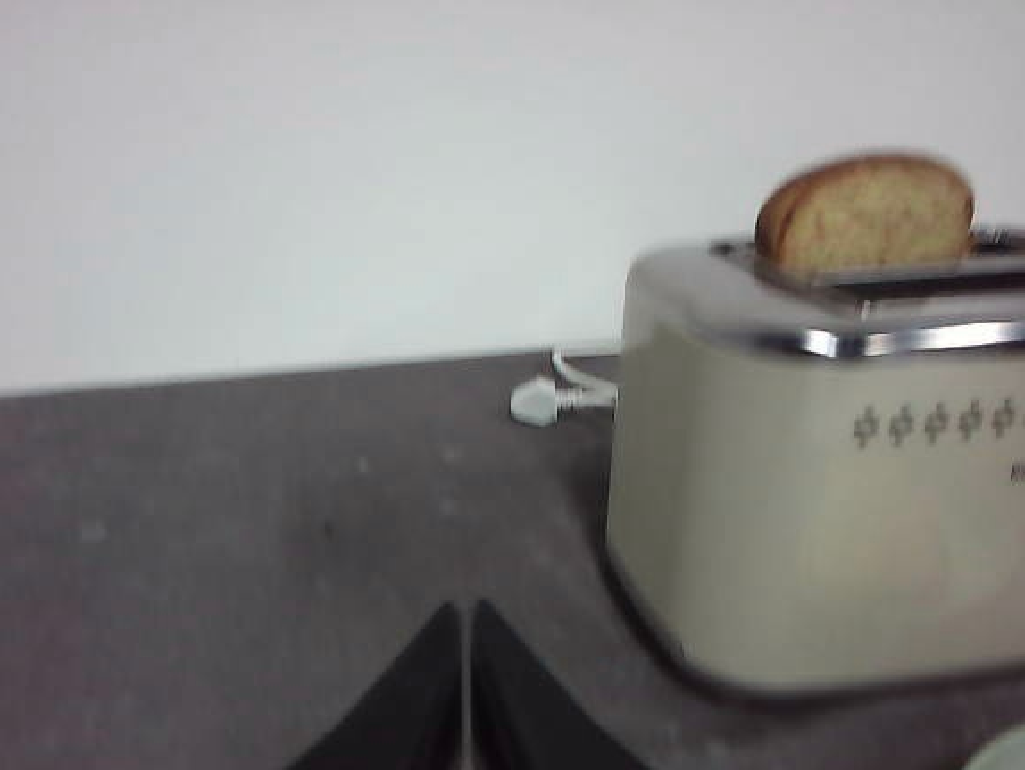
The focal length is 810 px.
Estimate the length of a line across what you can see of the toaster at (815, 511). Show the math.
Real span ≈ 18.0 cm
Edge pixels: (815, 270), (815, 692)
Span in pixels = 692 − 270 = 422 px
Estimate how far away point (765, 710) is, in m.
0.367
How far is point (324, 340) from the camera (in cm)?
75.8
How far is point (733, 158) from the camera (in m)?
0.766
